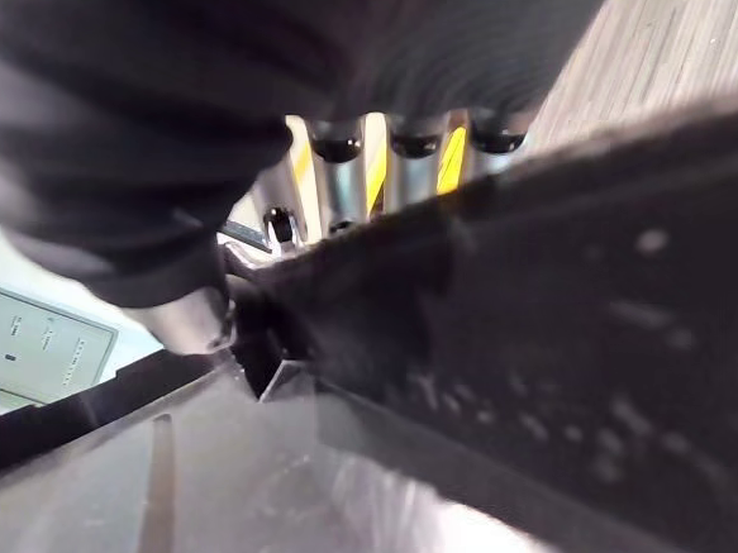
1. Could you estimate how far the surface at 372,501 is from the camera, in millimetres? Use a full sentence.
The z-distance from the camera to the surface at 372,501 is 80 mm.
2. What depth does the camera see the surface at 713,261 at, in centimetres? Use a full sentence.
The camera is separated from the surface at 713,261 by 4.2 cm.
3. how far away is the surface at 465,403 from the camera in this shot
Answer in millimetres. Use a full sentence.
The distance between the lens and the surface at 465,403 is 73 mm.
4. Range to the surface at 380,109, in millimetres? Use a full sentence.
Relative to the camera, the surface at 380,109 sits at a depth of 88 mm.
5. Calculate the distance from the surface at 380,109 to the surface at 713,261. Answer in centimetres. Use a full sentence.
Measured point to point, the surface at 380,109 and the surface at 713,261 are 6.6 cm apart.
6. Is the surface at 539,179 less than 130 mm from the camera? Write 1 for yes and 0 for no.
1
